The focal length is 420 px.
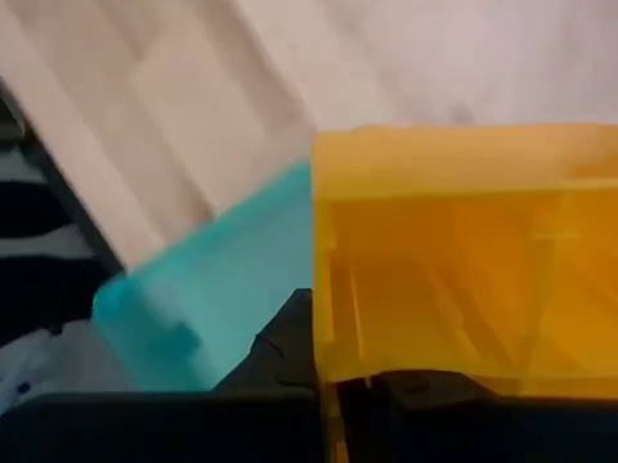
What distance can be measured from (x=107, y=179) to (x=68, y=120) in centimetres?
5.5

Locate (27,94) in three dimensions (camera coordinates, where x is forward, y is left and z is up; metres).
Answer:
(0.318, 0.224, 0.109)

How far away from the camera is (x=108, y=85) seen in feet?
0.975

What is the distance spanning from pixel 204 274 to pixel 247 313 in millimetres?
44

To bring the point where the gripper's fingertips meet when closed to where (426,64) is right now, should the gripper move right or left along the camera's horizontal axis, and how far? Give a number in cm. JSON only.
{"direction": "right", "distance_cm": 6.1}

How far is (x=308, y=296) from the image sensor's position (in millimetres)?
99

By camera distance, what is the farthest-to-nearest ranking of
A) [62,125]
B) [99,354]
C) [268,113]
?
[99,354], [62,125], [268,113]

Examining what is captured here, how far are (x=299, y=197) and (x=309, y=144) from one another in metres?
0.035

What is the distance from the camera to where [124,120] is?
30.0cm

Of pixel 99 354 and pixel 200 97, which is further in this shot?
pixel 99 354

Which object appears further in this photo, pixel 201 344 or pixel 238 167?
pixel 201 344

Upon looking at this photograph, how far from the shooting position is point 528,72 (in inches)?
9.01

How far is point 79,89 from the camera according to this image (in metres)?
0.304

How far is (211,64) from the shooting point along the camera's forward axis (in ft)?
0.896

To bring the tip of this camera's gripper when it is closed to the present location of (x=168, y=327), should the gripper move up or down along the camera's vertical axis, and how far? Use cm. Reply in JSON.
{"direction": "down", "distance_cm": 5.5}

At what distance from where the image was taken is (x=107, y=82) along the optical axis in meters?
0.297

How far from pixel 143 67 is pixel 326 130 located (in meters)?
0.139

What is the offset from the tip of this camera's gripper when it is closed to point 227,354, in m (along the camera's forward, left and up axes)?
(0.210, 0.069, -0.077)

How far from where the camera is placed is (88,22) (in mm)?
290

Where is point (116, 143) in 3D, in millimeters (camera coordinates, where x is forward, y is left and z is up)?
(306, 145, 66)

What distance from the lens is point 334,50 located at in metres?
0.251

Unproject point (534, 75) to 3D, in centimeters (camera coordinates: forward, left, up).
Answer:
(22.8, -12.1, 8.4)

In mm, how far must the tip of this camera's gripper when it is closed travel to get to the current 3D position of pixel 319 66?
189

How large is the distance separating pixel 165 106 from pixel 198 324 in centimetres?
16.5

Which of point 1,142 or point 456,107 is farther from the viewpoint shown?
point 1,142

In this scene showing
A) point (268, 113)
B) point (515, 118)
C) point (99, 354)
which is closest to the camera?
point (515, 118)

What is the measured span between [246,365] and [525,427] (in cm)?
4.1
